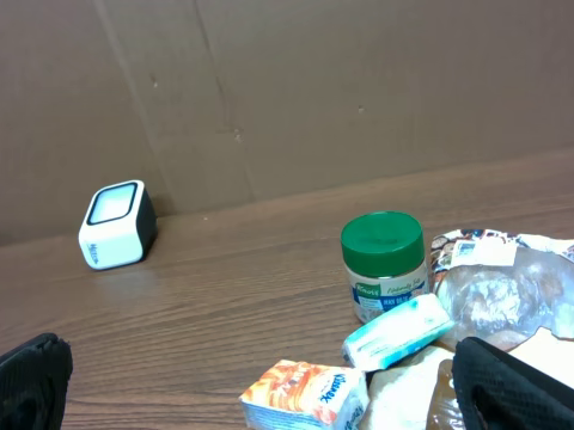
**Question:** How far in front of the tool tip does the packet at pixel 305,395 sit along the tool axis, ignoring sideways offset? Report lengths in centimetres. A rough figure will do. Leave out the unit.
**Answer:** 10

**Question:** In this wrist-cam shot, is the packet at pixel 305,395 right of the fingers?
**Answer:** Yep.

